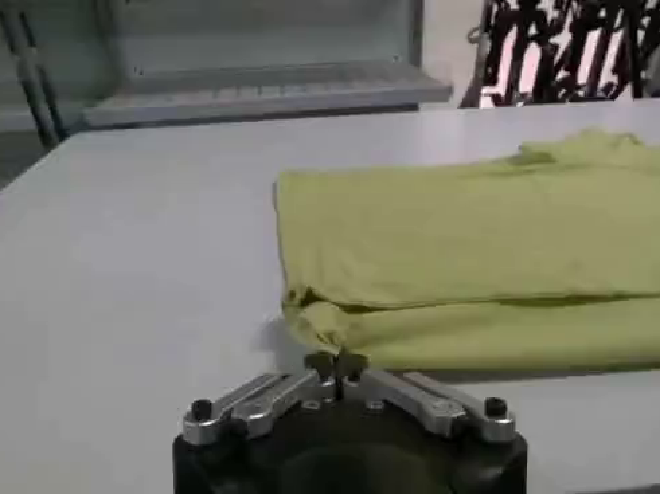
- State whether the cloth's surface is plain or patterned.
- Plain, with no pattern
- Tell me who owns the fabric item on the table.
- The photo can't show who owns it.
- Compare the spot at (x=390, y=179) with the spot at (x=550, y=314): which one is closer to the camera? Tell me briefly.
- The spot at (x=550, y=314) is closest.
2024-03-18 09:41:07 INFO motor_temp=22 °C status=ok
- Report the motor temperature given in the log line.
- 22 °C
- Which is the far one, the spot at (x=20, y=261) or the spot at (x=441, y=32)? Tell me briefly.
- That would be the spot at (x=441, y=32).
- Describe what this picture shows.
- A robotic gripper is at the edge of a folded yellow-green cloth garment lying on a white table, with a grey metal structure and dark objects in the background.
